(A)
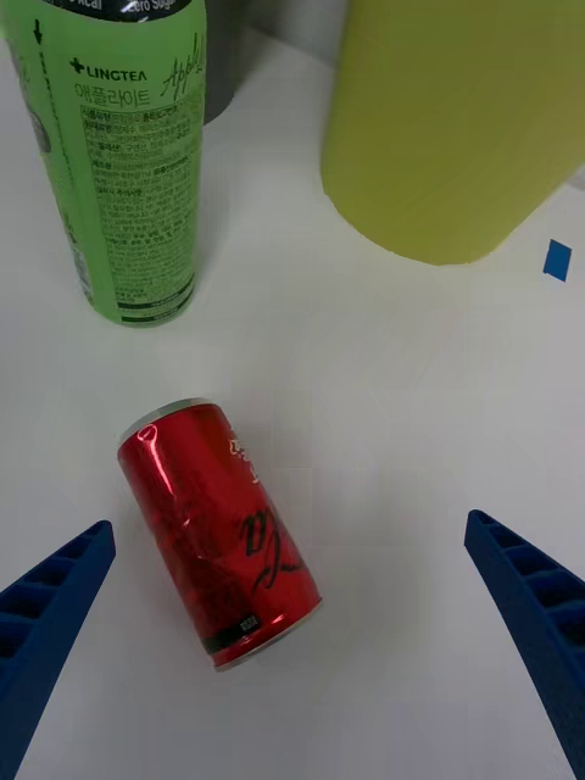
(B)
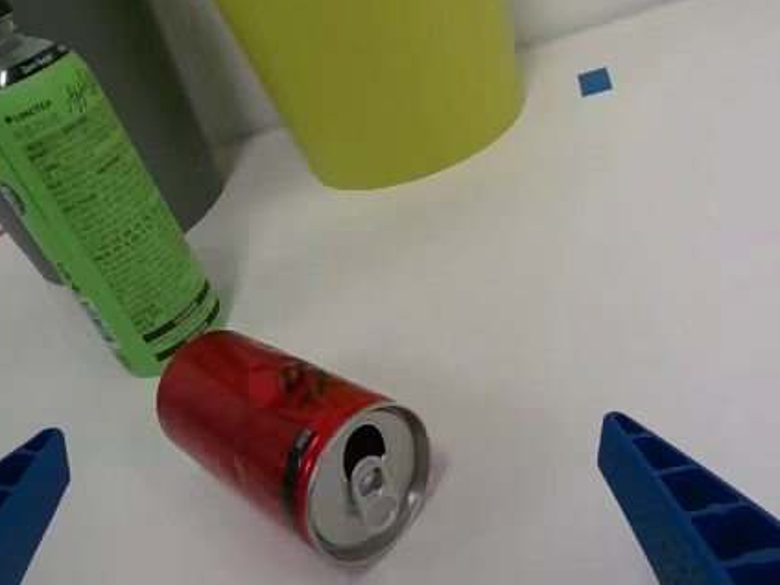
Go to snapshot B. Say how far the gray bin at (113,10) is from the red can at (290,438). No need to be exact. 34 centimetres.
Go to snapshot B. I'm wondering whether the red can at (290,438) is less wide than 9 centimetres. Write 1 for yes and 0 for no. 1
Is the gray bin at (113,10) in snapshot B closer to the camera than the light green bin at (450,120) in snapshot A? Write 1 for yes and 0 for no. 0
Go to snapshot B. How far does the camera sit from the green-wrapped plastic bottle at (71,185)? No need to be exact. 33 centimetres.
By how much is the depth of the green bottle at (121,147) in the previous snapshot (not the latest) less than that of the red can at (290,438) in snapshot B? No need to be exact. 6 centimetres.
